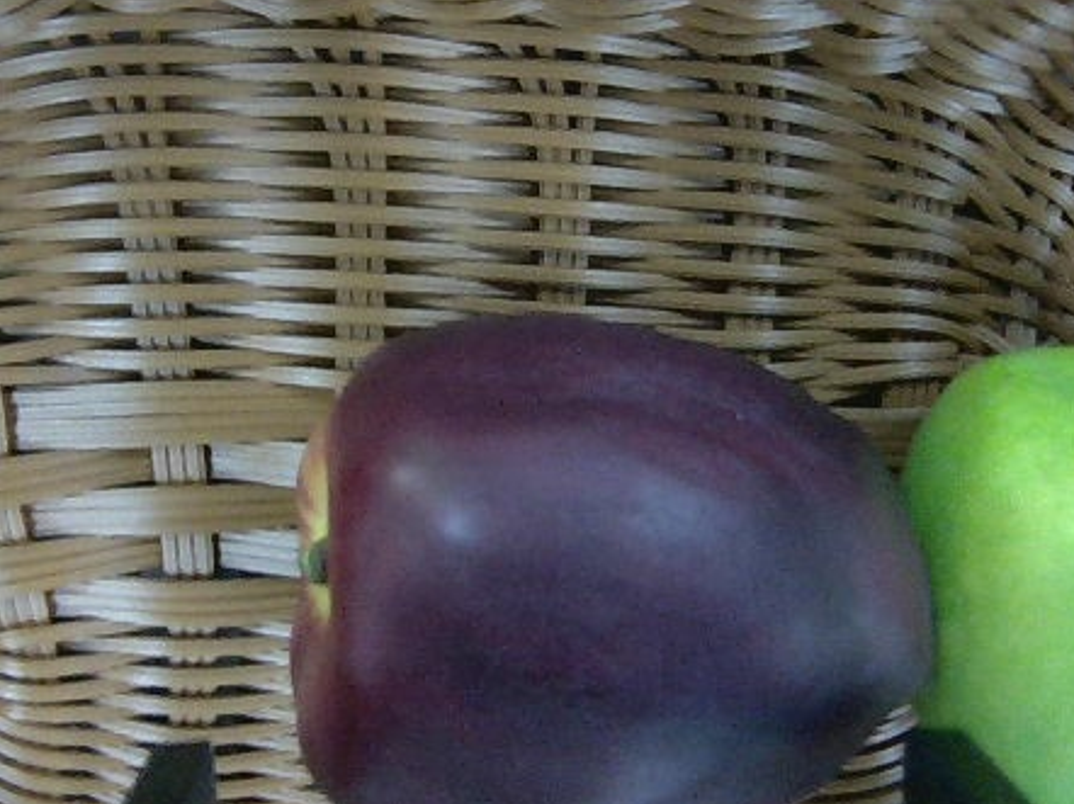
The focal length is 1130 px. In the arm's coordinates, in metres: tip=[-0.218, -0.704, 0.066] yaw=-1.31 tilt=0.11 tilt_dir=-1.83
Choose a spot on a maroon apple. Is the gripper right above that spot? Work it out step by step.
Maroon apple: at (613, 586)
Where the gripper would land: (552, 761)
Error right in the picture ~ 0.004 m
Error up in the picture ~ 0.034 m
Picture right, in the arm's axes = (cos(yaw), sin(yaw)) = (cos(-1.31), sin(-1.31)) = (0.258, -0.966)
Picture up, in the arm's axes = (-sin(yaw), cos(yaw)) = (0.966, 0.258)
Move = error right * picture right + error up * picture up = 0.004 * (0.258, -0.966) + 0.034 * (0.966, 0.258) = (0.034, 0.005) m
New position = tip + move = (-0.218, -0.704) + (0.034, 0.005) = (-0.184, -0.699) m
Distance to move = sqrt(0.034**2 + 0.005**2) = 0.034 m
Lined up (within 0.02 m)? 0.034 >= 0.02, so no
